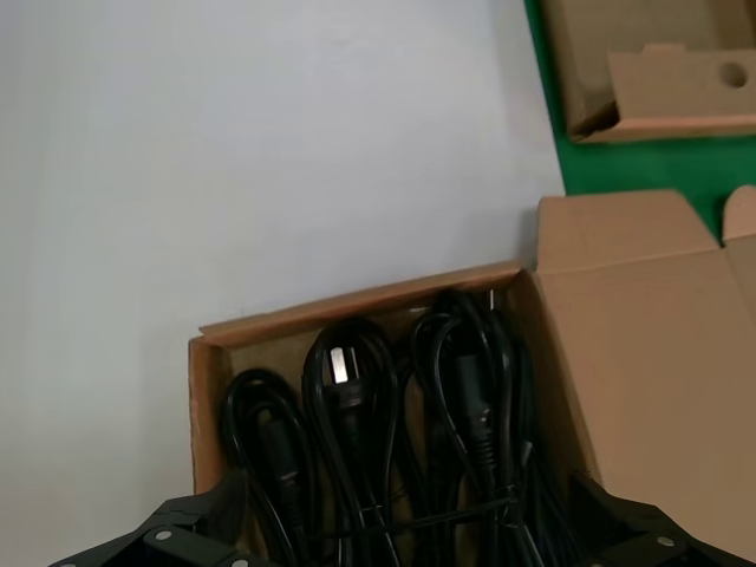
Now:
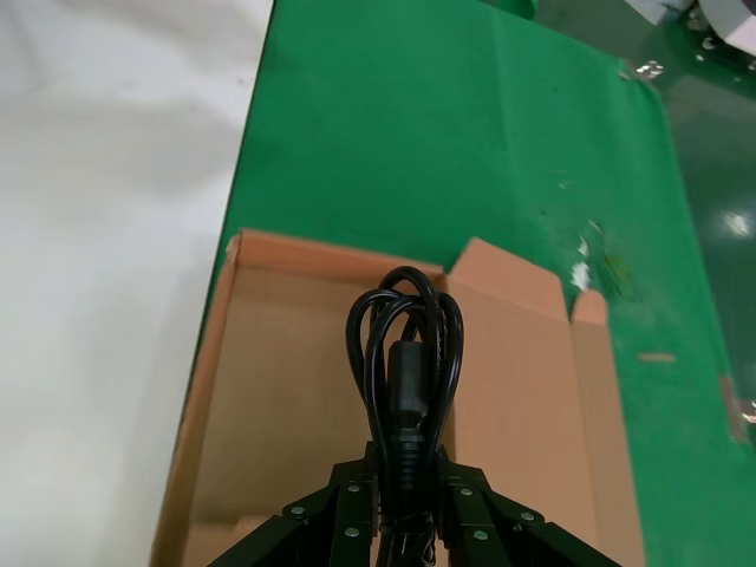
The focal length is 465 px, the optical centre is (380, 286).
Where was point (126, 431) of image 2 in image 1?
[487, 40]
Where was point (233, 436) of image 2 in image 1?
[576, 33]
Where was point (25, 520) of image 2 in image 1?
[443, 108]
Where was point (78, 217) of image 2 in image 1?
out of view
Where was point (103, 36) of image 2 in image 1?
out of view
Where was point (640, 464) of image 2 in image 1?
out of view
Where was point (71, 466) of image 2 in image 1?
[457, 69]
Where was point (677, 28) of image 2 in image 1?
out of view
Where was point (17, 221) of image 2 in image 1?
out of view
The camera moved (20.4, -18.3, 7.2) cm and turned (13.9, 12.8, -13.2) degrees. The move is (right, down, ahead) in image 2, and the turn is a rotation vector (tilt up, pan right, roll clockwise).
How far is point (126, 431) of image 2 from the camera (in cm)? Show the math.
Same point in image 1: (487, 40)
Lens distortion: small
Without the rotation = (487, 40) rotated by (-13.9, -12.8, 13.2) degrees = (412, 191)
Shift in x = 412 − 126 = 286 px
Pixels from centre = 412 − 380 = 32 px
Depth = (focal length × move right − pixels from centre × move ahead) ÷ shift = (465 × 20.4 − 32 × 7.2) ÷ 286 = (9486 − 230.4) ÷ 286 = 9255.6 ÷ 286 = 32.4 cm
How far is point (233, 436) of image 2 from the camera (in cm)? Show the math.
Same point in image 1: (576, 33)
Lens distortion: small
Without the rotation = (576, 33) rotated by (-13.9, -12.8, 13.2) degrees = (484, 207)
Shift in x = 484 − 233 = 251 px
Pixels from centre = 484 − 380 = 104 px
Depth = (focal length × move right − pixels from centre × move ahead) ÷ shift = (465 × 20.4 − 104 × 7.2) ÷ 251 = (9486 − 748.8) ÷ 251 = 8737.2 ÷ 251 = 34.8 cm
